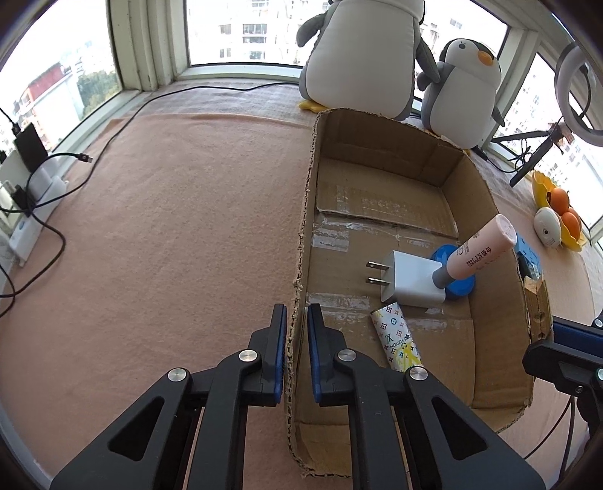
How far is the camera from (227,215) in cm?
19.0

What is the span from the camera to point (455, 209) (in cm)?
21.0

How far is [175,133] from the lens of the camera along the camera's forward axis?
0.250m

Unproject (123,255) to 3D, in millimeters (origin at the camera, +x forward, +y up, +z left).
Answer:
(161, -4, 151)

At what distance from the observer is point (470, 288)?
0.159 meters

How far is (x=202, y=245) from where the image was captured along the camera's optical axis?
174mm

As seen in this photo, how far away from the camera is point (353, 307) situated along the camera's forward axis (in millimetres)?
156

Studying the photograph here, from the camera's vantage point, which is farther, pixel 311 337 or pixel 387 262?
pixel 387 262

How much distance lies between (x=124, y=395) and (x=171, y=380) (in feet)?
0.365

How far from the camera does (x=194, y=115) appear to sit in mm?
274

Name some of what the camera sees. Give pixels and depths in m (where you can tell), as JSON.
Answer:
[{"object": "patterned lighter", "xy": [396, 339], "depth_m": 0.133}, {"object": "white charger", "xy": [411, 279], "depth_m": 0.147}, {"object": "pink tube", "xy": [482, 249], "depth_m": 0.101}, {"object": "clothespin", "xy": [537, 302]}, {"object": "open cardboard box", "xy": [396, 151], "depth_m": 0.215}]

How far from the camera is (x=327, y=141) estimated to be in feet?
0.714

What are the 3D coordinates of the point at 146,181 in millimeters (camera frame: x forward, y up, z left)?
(204, 75, 163)

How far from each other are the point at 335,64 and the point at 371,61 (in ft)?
0.165

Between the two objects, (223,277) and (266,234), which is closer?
(223,277)

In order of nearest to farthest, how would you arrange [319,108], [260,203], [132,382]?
[132,382], [260,203], [319,108]

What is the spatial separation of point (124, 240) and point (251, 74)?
38.7 centimetres

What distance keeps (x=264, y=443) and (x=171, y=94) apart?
1.720 ft
